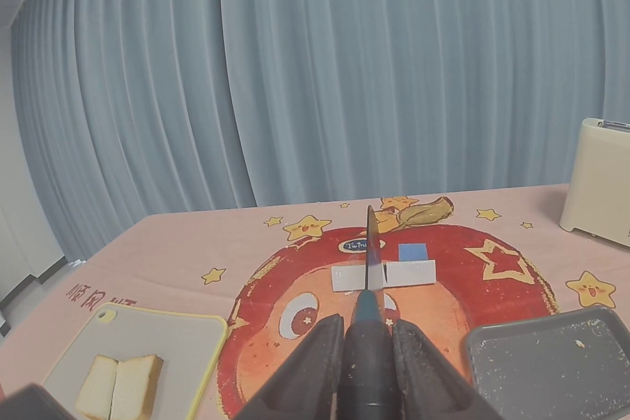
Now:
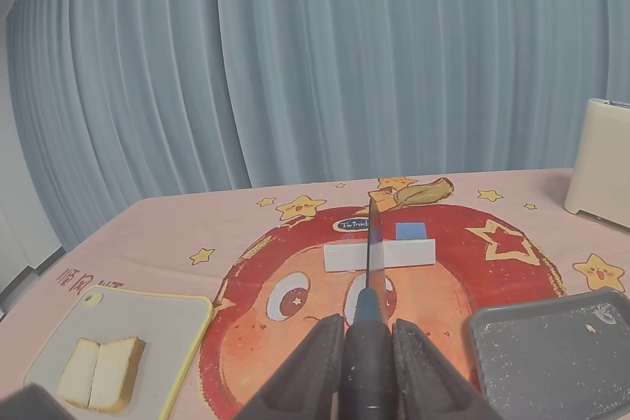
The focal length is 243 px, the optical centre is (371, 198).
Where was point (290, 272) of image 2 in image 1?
[299, 292]
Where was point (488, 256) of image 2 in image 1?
[486, 276]
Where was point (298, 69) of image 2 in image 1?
[301, 87]
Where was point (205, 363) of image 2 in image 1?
[223, 379]
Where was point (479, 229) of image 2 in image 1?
[478, 249]
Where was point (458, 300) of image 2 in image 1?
[457, 319]
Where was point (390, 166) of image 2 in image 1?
[392, 183]
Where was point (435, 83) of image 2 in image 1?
[435, 101]
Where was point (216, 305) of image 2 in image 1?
[231, 324]
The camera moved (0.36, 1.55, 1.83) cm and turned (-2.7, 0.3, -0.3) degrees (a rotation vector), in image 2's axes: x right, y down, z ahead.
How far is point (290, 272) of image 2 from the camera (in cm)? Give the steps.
In image 1: (299, 292)
Lens distortion: too large to triangulate
Estimated depth: about 25.3 cm
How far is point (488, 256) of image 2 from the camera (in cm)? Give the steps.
In image 1: (486, 276)
Lens distortion: too large to triangulate
Estimated depth: about 24.3 cm
